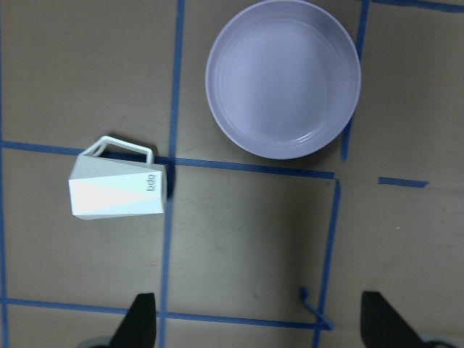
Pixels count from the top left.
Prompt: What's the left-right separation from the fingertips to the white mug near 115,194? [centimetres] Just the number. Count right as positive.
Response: -15.7

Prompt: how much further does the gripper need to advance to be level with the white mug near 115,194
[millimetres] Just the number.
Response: 251

